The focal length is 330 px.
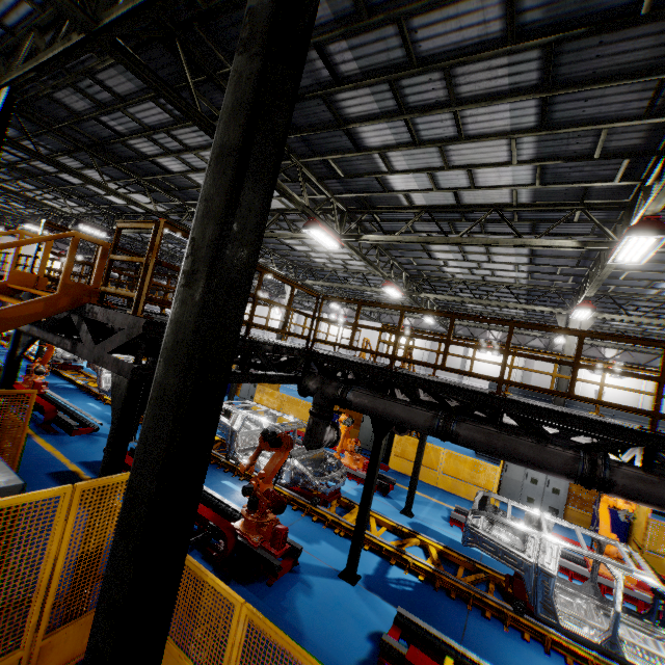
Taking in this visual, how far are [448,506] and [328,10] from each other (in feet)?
42.7

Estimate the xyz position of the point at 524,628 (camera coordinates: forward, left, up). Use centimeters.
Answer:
(619, -357, -550)

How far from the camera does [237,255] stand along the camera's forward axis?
269 centimetres

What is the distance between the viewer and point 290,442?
6895 millimetres

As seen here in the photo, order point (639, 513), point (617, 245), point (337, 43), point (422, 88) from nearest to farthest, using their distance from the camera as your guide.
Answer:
point (337, 43) → point (422, 88) → point (617, 245) → point (639, 513)

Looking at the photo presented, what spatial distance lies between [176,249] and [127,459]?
21.6 meters

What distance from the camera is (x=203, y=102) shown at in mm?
7500

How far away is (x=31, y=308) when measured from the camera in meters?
4.58

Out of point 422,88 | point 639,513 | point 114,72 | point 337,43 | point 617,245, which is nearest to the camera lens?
point 337,43

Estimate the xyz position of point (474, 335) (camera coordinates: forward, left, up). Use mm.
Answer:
(30188, -12877, -236)

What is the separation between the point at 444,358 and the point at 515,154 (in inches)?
179

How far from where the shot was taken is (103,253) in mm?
5203

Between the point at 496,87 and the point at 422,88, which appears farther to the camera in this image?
the point at 422,88

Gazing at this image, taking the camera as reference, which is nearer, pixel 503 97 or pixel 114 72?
pixel 503 97

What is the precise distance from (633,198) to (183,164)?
12.4 meters

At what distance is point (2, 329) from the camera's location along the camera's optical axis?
14.3 feet

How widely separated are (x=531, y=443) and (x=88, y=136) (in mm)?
14268

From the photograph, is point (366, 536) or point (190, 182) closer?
point (366, 536)

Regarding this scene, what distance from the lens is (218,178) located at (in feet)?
8.74

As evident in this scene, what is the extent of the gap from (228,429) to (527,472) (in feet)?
36.5

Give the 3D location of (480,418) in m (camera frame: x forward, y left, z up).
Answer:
(7.63, -3.40, -1.97)

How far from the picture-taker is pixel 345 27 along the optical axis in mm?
5043

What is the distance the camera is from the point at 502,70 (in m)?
5.20
